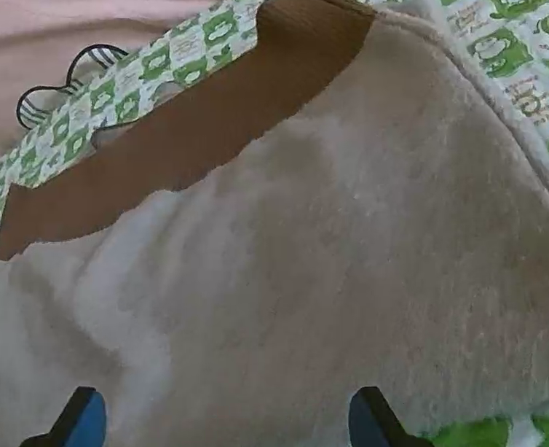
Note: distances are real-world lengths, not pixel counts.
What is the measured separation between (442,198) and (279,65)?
164mm

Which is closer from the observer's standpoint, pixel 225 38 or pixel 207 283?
pixel 207 283

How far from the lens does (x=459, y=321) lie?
14.1 centimetres

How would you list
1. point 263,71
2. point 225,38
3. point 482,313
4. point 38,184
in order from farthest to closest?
point 38,184 → point 225,38 → point 263,71 → point 482,313

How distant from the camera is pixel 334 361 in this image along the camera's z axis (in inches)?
6.41

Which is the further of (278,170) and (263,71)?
(263,71)

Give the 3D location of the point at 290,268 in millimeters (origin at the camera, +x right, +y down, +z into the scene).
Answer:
(7, 20, 201)

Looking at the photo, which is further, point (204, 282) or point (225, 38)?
point (225, 38)

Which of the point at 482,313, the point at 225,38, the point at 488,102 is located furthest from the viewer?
the point at 225,38

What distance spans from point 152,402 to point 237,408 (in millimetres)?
55

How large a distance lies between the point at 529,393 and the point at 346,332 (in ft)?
0.245

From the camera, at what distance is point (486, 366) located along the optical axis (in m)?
0.125

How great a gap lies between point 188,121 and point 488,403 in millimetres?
272

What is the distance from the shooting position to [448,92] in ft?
0.610

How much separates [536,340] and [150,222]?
235 millimetres

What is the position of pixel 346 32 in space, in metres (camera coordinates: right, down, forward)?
(0.046, -0.118, 0.258)

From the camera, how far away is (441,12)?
253 mm

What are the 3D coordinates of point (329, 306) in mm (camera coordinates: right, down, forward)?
(22, 33, 179)

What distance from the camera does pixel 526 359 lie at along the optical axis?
116mm

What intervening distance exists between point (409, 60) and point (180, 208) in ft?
0.527

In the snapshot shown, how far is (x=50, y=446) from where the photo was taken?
0.077m

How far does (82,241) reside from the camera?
12.49 inches

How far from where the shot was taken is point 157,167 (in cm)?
31.5
